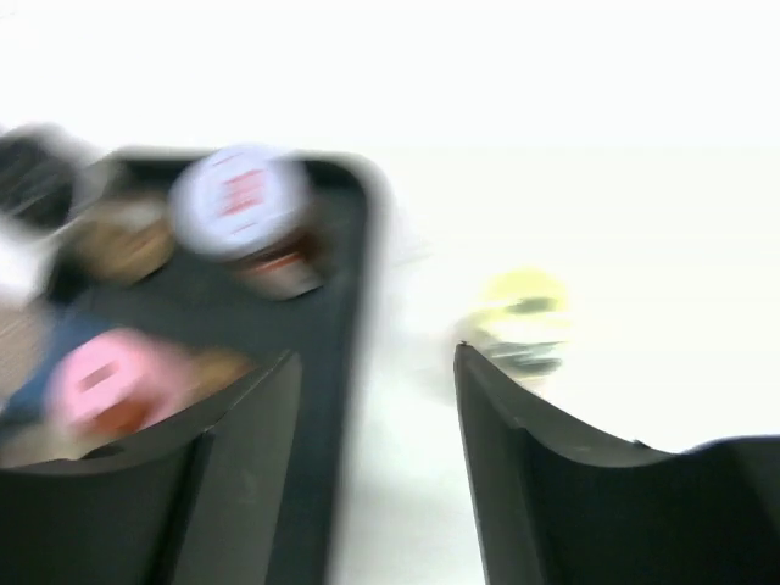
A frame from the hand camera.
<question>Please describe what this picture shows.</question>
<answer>Two dark gripper fingers extend over a white surface, on which a dark tray holding several round-topped items stands to the left and a small yellow-topped object stands to the right.</answer>
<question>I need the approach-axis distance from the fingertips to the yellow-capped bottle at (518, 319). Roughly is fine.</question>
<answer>40 millimeters</answer>
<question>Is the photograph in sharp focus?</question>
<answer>No, the picture is noticeably blurred.</answer>
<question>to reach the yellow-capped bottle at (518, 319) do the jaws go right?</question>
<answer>yes</answer>
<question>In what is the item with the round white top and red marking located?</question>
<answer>It is in the dark tray.</answer>
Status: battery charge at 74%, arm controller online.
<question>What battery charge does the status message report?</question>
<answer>The reported battery charge is 74%.</answer>
